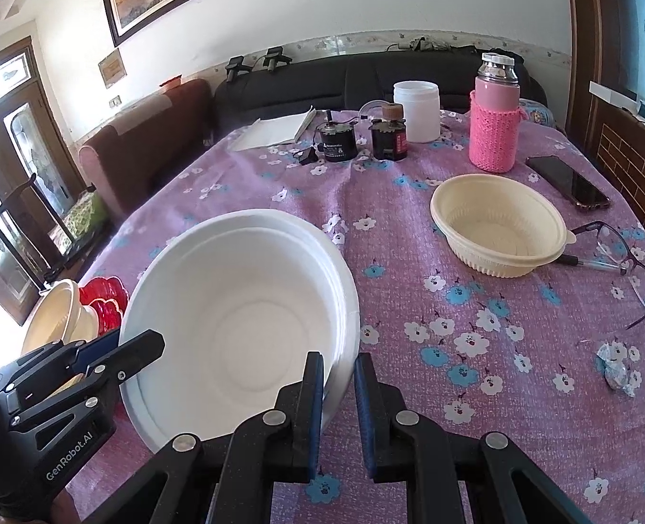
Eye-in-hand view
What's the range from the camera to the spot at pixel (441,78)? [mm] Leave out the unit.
1168
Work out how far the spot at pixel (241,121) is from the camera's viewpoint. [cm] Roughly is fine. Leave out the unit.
153
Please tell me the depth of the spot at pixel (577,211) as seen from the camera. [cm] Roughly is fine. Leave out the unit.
29
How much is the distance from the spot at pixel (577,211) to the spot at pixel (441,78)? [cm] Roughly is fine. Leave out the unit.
124
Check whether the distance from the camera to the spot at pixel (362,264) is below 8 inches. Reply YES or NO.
NO
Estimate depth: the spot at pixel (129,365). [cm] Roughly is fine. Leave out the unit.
13
